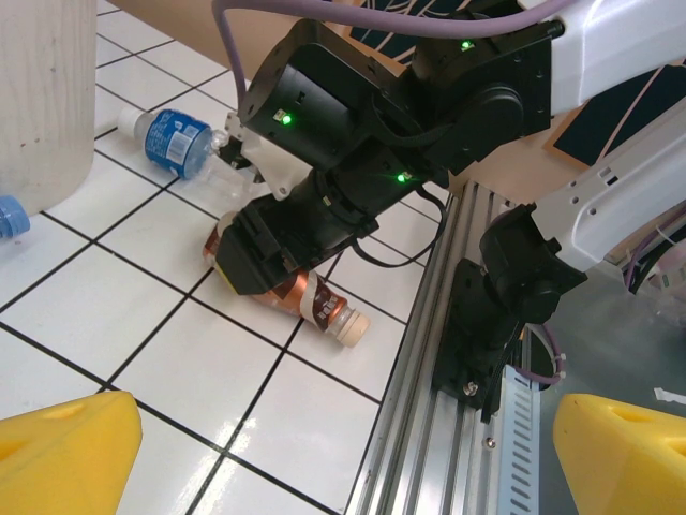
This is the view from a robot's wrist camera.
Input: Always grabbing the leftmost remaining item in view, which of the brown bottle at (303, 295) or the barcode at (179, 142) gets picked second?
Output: the brown bottle
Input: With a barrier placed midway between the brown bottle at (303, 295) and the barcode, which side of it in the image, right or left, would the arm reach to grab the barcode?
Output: left
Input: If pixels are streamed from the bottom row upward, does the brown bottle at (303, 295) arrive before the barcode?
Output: yes
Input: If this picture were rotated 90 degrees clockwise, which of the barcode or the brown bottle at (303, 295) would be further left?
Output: the brown bottle
